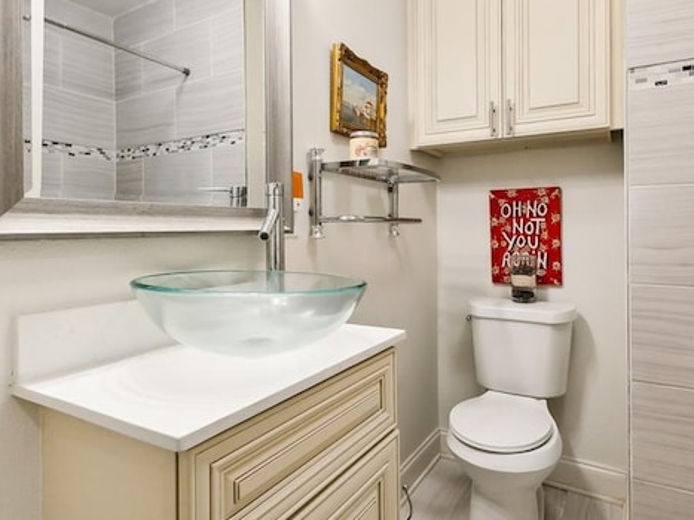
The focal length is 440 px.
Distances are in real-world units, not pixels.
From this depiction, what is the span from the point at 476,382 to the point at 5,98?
6.19 feet

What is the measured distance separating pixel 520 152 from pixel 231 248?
1.38 m

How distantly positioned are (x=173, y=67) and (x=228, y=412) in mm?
726

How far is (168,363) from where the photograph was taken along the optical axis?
776 mm

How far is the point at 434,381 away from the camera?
2.06 metres

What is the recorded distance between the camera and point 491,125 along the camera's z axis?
5.35 ft

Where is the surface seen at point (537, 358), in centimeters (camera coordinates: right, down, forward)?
(73, 37, 161)

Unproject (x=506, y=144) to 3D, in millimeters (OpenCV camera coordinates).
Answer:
(670, -485, 1760)

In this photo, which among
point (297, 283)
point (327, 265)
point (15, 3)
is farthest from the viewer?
point (327, 265)

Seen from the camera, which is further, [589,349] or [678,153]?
[589,349]

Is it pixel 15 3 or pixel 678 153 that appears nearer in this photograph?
pixel 15 3

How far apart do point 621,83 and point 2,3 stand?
1.63 m

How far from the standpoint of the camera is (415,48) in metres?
1.79

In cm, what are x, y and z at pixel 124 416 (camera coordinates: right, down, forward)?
(-27, 19, 56)

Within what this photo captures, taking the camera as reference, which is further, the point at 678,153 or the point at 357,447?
the point at 678,153

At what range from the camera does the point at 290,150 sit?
3.70ft

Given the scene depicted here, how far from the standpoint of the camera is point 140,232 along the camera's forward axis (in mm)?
833

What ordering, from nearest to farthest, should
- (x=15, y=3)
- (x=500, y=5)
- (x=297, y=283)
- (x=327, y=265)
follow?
(x=15, y=3)
(x=297, y=283)
(x=327, y=265)
(x=500, y=5)

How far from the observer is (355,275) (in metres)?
1.47

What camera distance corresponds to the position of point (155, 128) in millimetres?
902

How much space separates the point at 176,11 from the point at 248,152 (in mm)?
317

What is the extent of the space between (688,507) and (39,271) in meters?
1.61

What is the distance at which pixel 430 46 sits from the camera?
176cm
